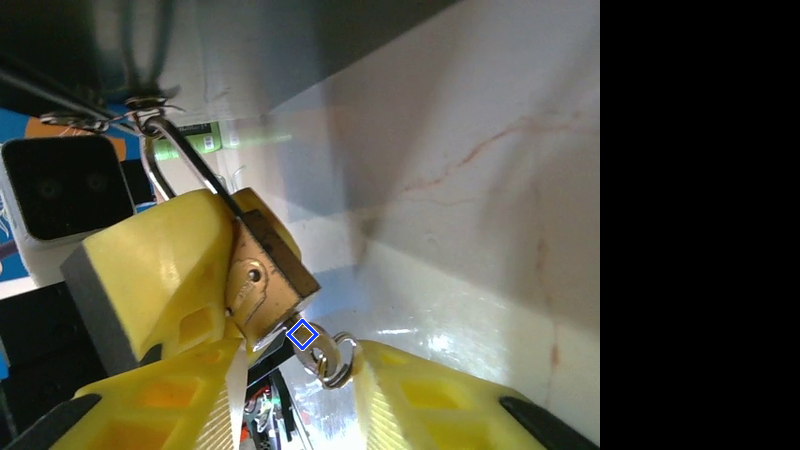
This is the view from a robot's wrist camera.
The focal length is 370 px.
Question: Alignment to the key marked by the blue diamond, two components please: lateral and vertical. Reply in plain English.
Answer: Approximately 0 millimetres left and 1 millimetre up.

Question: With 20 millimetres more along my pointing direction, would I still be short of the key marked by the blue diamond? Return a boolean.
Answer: false

